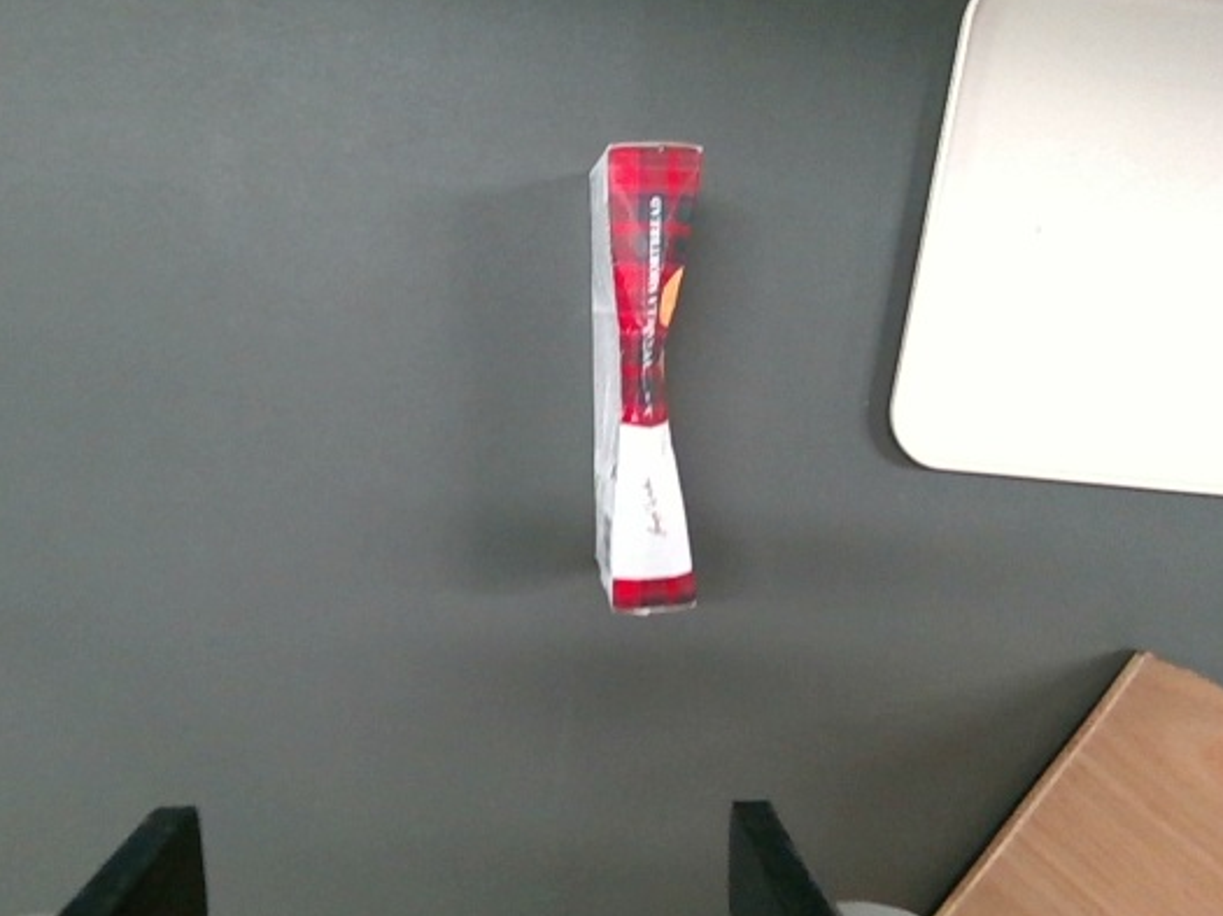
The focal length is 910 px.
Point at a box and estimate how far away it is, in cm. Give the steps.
Pixel: (644, 397)
Opposite edges: (646, 143), (646, 611)
Span in pixels = 611 - 143 = 468 px
True span ≈ 21.6 cm
Distance from the camera = focal length · true span / span in pixels = 910 · 21.6 / 468 = 42.0 cm
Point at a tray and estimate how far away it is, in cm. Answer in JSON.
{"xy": [1103, 231], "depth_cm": 50.6}
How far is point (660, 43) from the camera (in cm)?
47.1
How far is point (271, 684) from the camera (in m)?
0.543
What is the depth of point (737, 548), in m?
0.539
